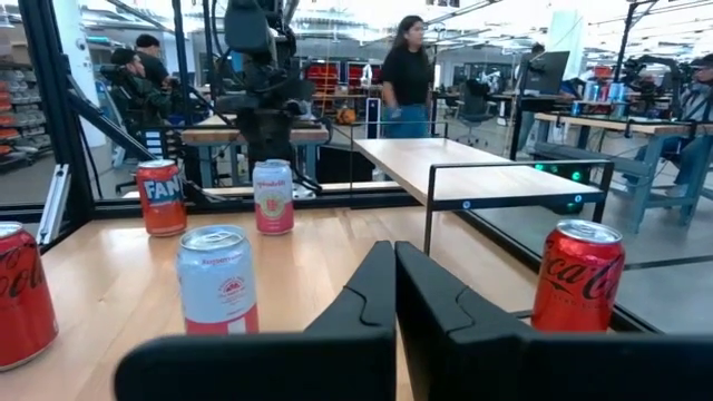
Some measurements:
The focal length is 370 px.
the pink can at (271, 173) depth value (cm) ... 58.4
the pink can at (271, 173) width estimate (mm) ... 62
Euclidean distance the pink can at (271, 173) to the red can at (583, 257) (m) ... 0.439
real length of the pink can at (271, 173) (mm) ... 125
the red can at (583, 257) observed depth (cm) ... 31.3
